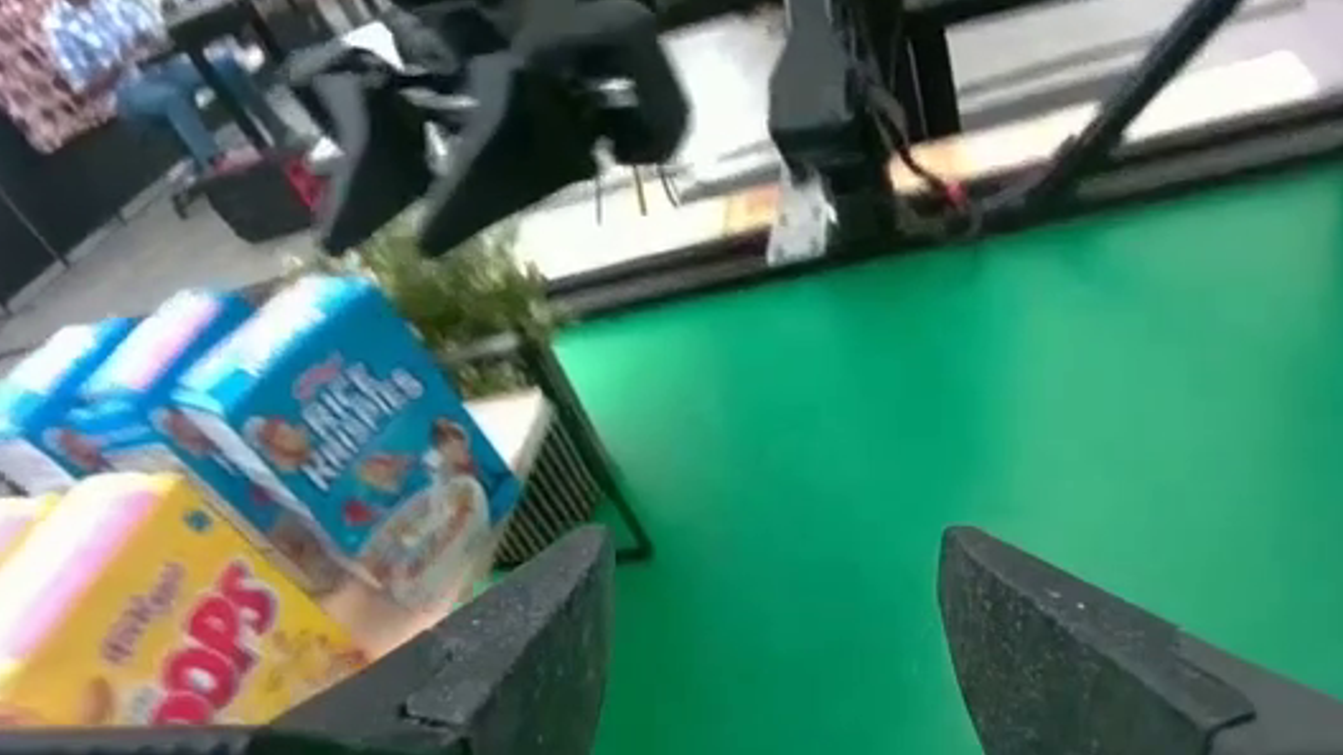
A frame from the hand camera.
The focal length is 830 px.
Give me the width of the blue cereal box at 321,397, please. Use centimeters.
7.6 cm

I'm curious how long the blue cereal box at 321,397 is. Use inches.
5.2 in

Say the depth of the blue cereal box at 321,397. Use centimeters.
29.2 cm

